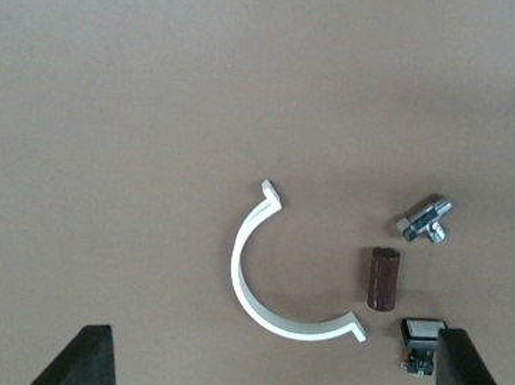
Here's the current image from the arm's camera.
<question>Taking the white curved clip at x=257, y=308 as zero, is the gripper's sideways error toward the camera's left or right?</question>
<answer>Right.</answer>
<question>Which side, right or left, should the arm veer to avoid clipping the metal fitting at x=427, y=220?</question>
<answer>Left.</answer>
<question>Which of the two gets the smaller horizontal pixel coordinate, the white curved clip at x=257, y=308 or the brown block at x=384, y=277?</question>
<answer>The white curved clip.</answer>
<question>Suppose you stand behind the camera facing the same way. Which shoulder, left or right, is the brown block at x=384, y=277 closer to?</question>
<answer>Right.</answer>
